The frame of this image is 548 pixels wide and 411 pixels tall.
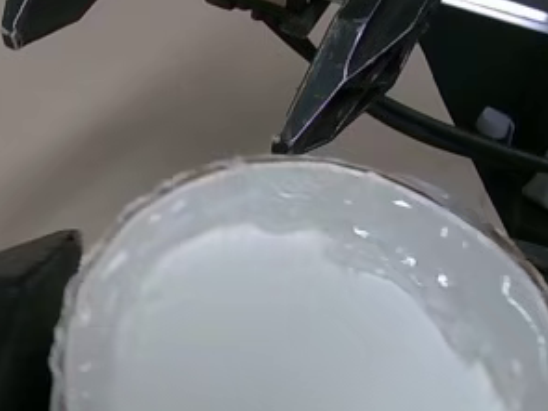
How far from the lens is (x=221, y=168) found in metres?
0.080

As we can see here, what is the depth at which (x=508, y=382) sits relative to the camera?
0.231 ft

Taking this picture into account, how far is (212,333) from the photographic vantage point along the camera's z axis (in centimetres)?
7.0

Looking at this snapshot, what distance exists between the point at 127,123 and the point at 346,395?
31.2 centimetres

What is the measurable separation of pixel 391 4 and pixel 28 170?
8.59 inches

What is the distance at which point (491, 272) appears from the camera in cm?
7.6

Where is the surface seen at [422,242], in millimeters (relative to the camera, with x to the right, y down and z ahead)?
(15, 4, 78)

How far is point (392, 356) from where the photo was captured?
2.85 inches

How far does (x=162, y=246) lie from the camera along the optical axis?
7.4 centimetres

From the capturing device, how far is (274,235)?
78mm

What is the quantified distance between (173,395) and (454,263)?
0.103 ft

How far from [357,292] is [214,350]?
0.053ft

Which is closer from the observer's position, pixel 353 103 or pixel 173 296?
pixel 173 296

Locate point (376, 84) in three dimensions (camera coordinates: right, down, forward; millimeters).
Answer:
(21, -26, 158)

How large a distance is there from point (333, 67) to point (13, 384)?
101 millimetres

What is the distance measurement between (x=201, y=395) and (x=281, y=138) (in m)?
0.085

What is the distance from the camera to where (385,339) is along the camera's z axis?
0.240ft

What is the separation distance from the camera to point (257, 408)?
0.222 feet

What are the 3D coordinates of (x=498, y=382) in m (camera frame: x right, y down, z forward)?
(0.021, 0.017, 0.071)
